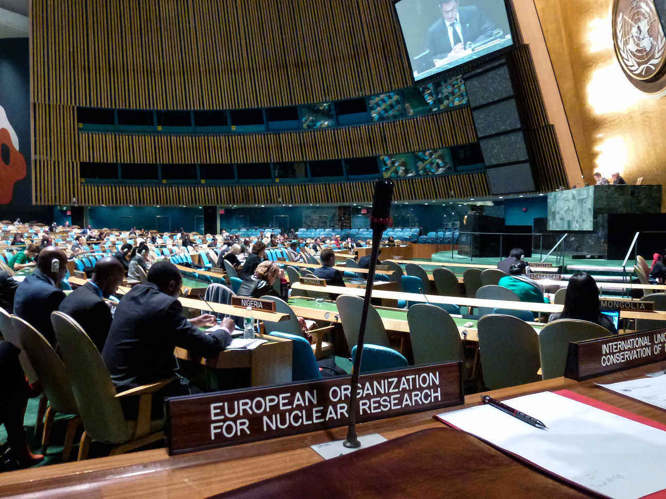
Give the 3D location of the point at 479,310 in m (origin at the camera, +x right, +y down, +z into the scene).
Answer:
(1.43, 0.59, 4.52)

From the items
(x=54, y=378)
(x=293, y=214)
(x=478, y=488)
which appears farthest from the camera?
(x=293, y=214)

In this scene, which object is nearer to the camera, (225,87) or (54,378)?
(54,378)

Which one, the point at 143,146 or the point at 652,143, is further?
the point at 143,146

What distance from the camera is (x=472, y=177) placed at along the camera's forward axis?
56.3 feet

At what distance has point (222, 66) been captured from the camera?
21161mm

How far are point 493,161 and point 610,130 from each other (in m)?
3.74

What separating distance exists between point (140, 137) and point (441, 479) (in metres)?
23.2

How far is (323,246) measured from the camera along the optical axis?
49.8 feet

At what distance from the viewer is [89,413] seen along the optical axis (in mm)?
2155

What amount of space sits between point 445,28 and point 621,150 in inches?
253

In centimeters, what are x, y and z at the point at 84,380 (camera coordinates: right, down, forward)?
(-114, 60, 212)

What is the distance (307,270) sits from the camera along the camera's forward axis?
7282mm

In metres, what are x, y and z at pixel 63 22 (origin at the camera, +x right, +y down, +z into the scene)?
(-11.68, -9.86, 20.00)

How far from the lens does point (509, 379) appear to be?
2922 mm

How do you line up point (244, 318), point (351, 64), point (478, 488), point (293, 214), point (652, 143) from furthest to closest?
point (293, 214)
point (351, 64)
point (652, 143)
point (244, 318)
point (478, 488)

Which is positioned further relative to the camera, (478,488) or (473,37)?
(473,37)

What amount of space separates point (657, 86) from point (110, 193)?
20.7 metres

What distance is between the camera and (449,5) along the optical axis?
46.3 ft

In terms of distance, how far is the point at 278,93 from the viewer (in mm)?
20886

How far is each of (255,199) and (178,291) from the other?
19655 mm

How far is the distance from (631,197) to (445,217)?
10441mm

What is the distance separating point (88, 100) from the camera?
68.0 feet
